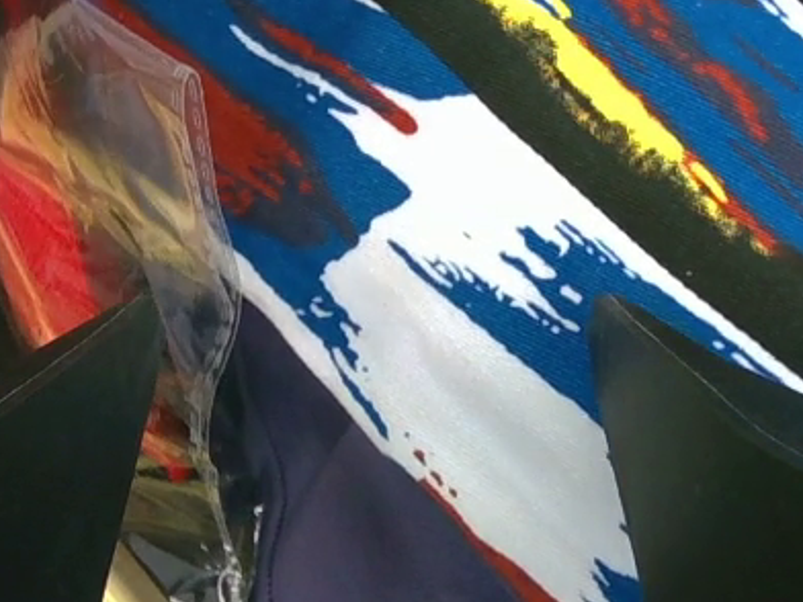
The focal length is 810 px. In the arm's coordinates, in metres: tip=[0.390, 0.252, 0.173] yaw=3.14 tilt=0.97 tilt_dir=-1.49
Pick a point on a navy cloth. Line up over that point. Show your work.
Navy cloth: pixel (398, 594)
Going straight down, the gripper lands at: (390, 309)
Offset right in the image ~ -0.001 m
Offset up in the image ~ -0.066 m
Image right, in the arm's axes = (cos(yaw), sin(yaw)) = (cos(3.14), sin(3.14)) = (-1.000, 0.002)
Image up, in the arm's axes = (-sin(yaw), cos(yaw)) = (-0.002, -1.000)
Move = offset right * image right + offset up * image up = -0.001 * (-1.000, 0.002) + (-0.066) * (-0.002, -1.000) = (0.001, 0.066) m
Target = tip + move = (0.390, 0.252) + (0.001, 0.066) = (0.391, 0.318) m
Length of the move = sqrt(0.001**2 + 0.066**2) = 0.066 m
Lined up to begin with (within 0.02 m)? 0.066 >= 0.02, so no
